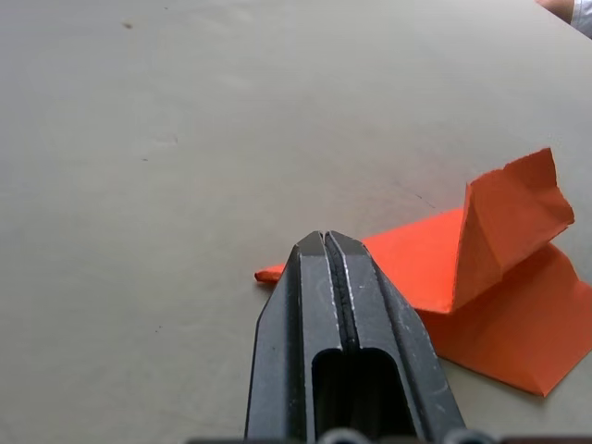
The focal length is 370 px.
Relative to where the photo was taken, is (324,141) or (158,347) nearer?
(158,347)

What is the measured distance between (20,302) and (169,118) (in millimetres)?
78

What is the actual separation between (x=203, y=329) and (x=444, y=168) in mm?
138

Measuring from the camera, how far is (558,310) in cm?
12.2

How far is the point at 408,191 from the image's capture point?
0.157 metres

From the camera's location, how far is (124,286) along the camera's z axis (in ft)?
0.309

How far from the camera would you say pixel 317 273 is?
0.071 metres

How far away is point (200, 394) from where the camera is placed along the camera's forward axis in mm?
86

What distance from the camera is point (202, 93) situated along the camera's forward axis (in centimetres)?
14.8

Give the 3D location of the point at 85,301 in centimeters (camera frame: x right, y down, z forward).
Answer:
(-5.2, 2.0, 8.9)

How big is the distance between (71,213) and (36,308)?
0.092 ft

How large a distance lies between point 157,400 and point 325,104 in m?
0.140

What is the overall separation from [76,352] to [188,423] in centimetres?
3.0

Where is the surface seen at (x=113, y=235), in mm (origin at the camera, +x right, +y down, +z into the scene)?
(-50, 4, 101)

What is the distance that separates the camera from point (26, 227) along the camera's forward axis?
9.5 centimetres

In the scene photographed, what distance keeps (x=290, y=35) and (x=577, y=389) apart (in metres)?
0.201

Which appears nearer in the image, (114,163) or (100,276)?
(100,276)

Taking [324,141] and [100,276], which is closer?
[100,276]

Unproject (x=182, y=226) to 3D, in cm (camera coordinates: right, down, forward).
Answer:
(-3.4, 0.2, 11.0)

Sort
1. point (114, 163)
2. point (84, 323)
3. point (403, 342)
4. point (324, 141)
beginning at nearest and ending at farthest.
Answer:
point (403, 342)
point (84, 323)
point (114, 163)
point (324, 141)

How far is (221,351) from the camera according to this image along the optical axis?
0.307 feet

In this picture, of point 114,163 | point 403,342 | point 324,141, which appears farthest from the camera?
point 324,141

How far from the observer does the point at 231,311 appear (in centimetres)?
10.1
